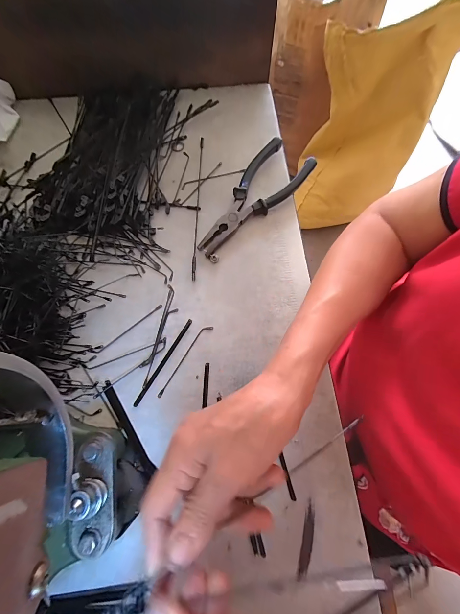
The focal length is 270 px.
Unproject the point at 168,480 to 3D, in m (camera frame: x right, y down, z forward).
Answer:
(-0.037, 0.103, 0.162)

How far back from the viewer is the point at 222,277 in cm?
30.8

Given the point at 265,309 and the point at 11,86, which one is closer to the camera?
the point at 265,309

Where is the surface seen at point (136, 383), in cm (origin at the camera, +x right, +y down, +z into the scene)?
(-9.3, 7.5, 27.0)

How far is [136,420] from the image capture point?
26.0cm

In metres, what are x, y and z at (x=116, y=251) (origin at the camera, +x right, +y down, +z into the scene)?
(-0.131, -0.064, 0.315)

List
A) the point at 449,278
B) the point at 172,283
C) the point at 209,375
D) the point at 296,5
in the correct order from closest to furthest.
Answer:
the point at 449,278, the point at 209,375, the point at 172,283, the point at 296,5

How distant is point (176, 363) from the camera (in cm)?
27.7

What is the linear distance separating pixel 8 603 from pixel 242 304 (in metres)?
0.249

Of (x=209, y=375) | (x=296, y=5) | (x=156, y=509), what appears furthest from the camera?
(x=296, y=5)

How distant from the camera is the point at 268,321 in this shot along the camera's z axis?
0.293 metres

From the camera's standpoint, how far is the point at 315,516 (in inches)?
9.45

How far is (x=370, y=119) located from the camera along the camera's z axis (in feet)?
2.631

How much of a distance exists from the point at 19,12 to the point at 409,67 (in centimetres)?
82.8

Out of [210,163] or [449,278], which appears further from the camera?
[210,163]

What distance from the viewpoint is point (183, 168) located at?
1.169 ft

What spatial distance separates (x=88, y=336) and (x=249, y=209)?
0.228 metres

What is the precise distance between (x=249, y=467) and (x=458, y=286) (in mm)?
181

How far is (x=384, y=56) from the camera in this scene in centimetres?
66.7

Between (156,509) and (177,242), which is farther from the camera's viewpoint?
(177,242)

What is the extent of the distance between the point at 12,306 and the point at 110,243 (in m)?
0.119

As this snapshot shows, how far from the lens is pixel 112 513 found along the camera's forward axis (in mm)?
210

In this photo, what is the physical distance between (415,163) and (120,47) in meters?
1.650
